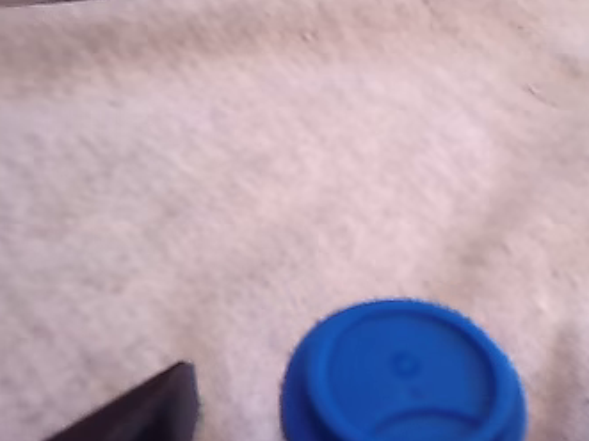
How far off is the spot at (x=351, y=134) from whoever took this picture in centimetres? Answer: 22.5
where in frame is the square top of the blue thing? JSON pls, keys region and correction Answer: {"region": "bottom right", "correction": "the top is round, not square"}
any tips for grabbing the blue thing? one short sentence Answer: Close gently on opposite sides and keep the fingertips from snagging the fabric under it.
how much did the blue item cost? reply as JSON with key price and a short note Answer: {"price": null, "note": "can't tell the price from a photo"}
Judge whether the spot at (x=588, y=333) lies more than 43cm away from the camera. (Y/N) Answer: N
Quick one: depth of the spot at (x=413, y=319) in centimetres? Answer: 12.8
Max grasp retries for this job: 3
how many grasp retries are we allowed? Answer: 3 retries max
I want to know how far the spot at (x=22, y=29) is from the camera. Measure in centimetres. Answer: 23.8
